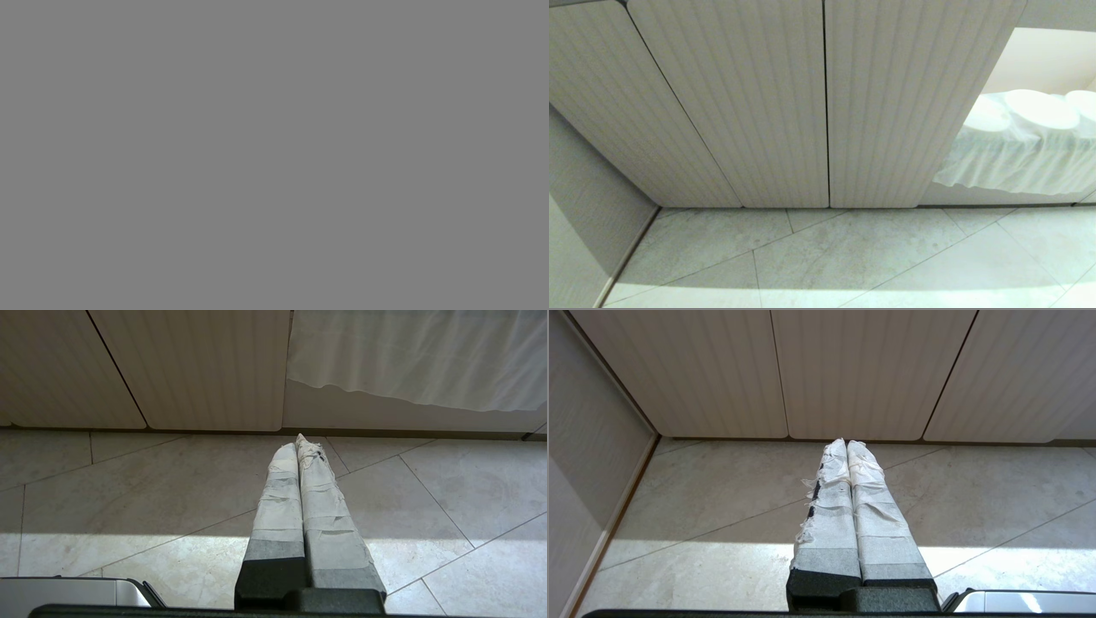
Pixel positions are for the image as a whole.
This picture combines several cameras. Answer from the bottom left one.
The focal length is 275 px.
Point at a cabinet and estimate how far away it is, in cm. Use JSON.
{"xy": [205, 369], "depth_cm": 69.1}
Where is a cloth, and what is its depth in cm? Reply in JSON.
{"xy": [410, 357], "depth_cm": 66.7}
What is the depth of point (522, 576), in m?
0.703
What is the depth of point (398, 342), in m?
0.638
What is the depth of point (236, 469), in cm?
86.8
